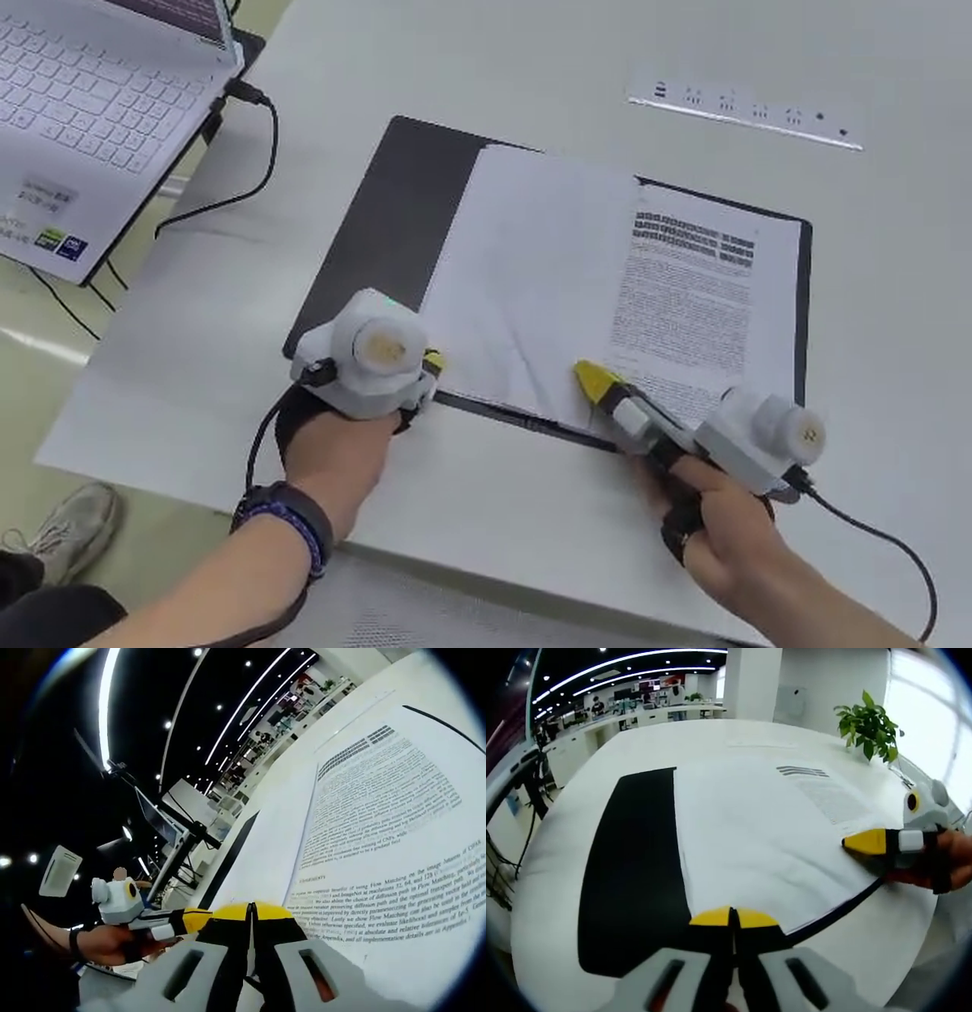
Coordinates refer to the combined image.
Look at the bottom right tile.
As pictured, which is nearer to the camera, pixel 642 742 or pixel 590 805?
pixel 590 805

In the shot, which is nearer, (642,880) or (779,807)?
(642,880)

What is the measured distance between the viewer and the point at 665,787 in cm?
24.9

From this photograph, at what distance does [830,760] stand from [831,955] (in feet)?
1.798

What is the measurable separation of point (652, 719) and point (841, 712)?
2.037m

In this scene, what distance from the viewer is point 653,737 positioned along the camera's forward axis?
1.672 ft

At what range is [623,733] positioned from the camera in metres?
0.653

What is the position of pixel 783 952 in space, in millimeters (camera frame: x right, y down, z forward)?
(23, 51, 55)

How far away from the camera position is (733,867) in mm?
149

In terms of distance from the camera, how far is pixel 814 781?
0.288 meters

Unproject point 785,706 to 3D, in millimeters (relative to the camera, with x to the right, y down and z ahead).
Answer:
(1117, -2457, 2615)

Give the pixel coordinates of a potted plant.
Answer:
[869, 724]

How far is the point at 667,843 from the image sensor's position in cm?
16.8

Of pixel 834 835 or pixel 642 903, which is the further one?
pixel 834 835

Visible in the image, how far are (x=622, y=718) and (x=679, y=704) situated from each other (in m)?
2.358

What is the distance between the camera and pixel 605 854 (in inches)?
5.85

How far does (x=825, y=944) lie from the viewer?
0.327 ft

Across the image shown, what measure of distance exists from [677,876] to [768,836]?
101 millimetres
